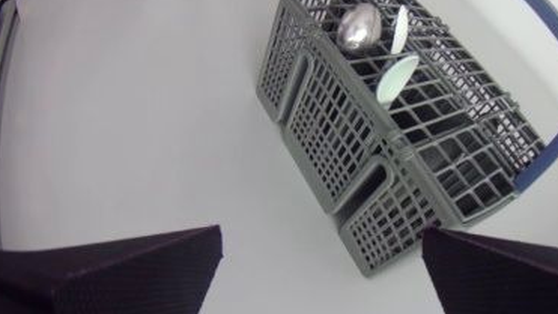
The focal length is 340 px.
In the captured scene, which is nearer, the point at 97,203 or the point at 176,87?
the point at 97,203

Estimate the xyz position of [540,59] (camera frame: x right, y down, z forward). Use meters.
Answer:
(0.555, -0.211, 0.555)

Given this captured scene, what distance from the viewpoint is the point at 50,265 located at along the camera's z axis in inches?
1.91

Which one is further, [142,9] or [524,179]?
[142,9]

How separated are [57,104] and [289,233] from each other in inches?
9.75

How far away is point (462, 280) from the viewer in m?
0.071

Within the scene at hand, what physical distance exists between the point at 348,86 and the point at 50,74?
301mm

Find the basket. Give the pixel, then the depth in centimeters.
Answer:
(370, 157), 20.7 centimeters

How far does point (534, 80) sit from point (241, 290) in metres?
0.687

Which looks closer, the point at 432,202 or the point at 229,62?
the point at 432,202

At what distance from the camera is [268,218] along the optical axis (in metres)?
0.268

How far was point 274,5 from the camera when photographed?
17.42 inches

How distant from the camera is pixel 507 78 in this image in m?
0.510

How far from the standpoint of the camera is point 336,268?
0.838ft

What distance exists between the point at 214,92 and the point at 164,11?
0.153 metres

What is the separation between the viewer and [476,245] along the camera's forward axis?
67 millimetres

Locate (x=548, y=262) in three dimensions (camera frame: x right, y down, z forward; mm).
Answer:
(48, 20, 46)

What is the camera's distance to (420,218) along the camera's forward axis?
184mm
